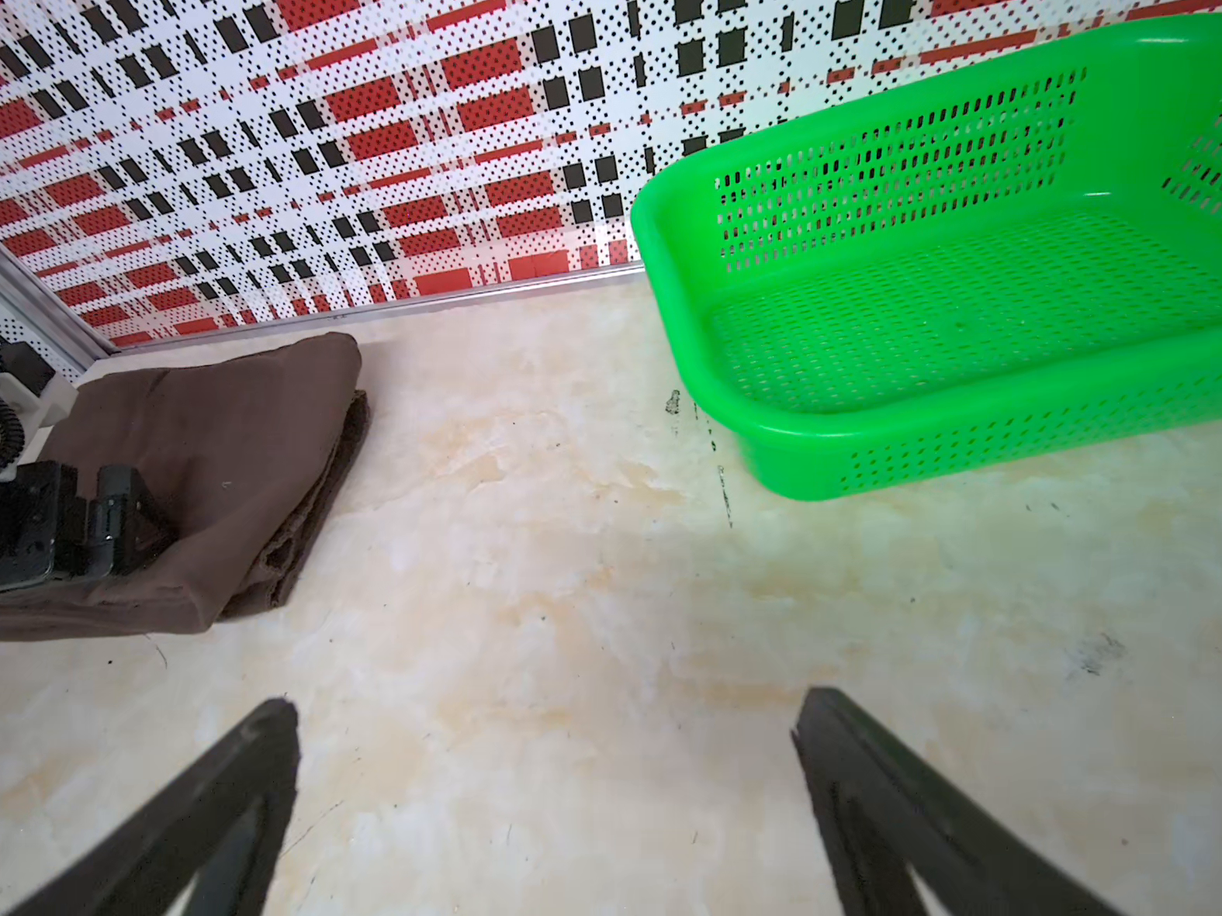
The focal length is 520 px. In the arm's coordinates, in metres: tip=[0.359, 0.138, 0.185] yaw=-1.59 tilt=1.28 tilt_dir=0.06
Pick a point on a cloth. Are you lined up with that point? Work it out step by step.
Cloth: pixel (242, 436)
Where the gripper would land, going straight down: (656, 900)
Error right in the picture ≈ -0.294 m
Error up in the picture ≈ 0.283 m
Picture right, in the arm's axes = (cos(yaw), sin(yaw)) = (cos(-1.59), sin(-1.59)) = (-0.019, -1.000)
Picture up, in the arm's axes = (-sin(yaw), cos(yaw)) = (1.000, -0.019)
Move = error right * picture right + error up * picture up = -0.294 * (-0.019, -1.000) + 0.283 * (1.000, -0.019) = (0.289, 0.289) m
New position = tip + move = (0.359, 0.138) + (0.289, 0.289) = (0.648, 0.427) m
Length of the move = sqrt(0.289^2 + 0.289^2) = 0.409 m
Lined up (within 0.02 m)? 0.409 >= 0.02, so no
